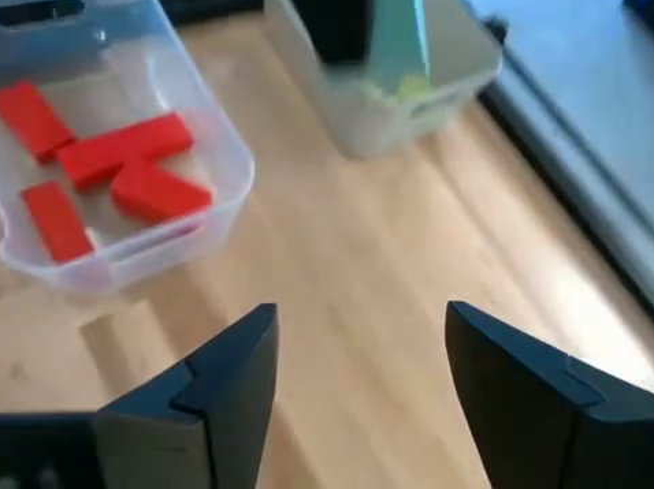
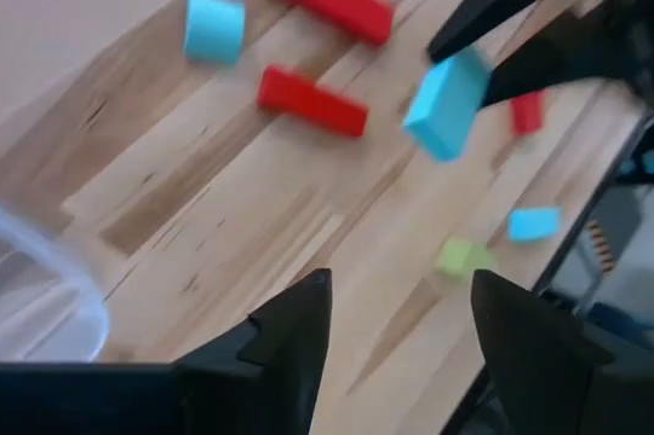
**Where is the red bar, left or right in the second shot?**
right

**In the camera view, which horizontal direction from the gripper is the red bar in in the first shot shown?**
left

